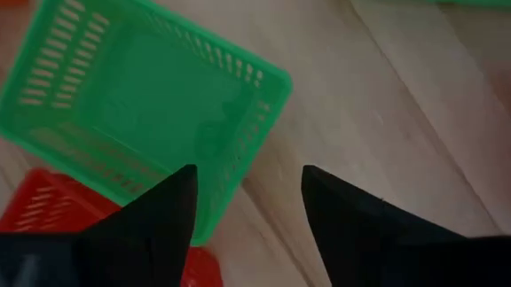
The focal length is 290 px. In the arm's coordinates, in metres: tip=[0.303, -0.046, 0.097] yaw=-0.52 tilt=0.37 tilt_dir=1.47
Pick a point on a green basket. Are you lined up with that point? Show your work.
Green basket: pixel (138, 101)
Going straight down, the gripper lands at: (265, 153)
Offset right in the image: about -0.096 m
Offset up in the image: about 0.039 m
Image right, in the arm's axes = (cos(yaw), sin(yaw)) = (cos(-0.52), sin(-0.52)) = (0.868, -0.497)
Image up, in the arm's axes = (-sin(yaw), cos(yaw)) = (0.497, 0.868)
Move = offset right * image right + offset up * image up = -0.096 * (0.868, -0.497) + 0.039 * (0.497, 0.868) = (-0.064, 0.082) m
New position = tip + move = (0.303, -0.046) + (-0.064, 0.082) = (0.239, 0.036) m
Length of the move = sqrt((-0.064)^2 + 0.082^2) = 0.104 m
Lined up (within 0.02 m)? 0.104 >= 0.02, so no
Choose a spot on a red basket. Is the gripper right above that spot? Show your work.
Red basket: pixel (50, 203)
Going straight down, the gripper lands at: (265, 153)
Offset right in the image: about -0.144 m
Offset up in the image: about -0.032 m
Image right, in the arm's axes = (cos(yaw), sin(yaw)) = (cos(-0.52), sin(-0.52)) = (0.868, -0.497)
Image up, in the arm's axes = (-sin(yaw), cos(yaw)) = (0.497, 0.868)
Move = offset right * image right + offset up * image up = -0.144 * (0.868, -0.497) + (-0.032) * (0.497, 0.868) = (-0.141, 0.044) m
New position = tip + move = (0.303, -0.046) + (-0.141, 0.044) = (0.162, -0.002) m
Length of the move = sqrt((-0.141)^2 + 0.044^2) = 0.148 m
Lined up (within 0.02 m)? 0.148 >= 0.02, so no
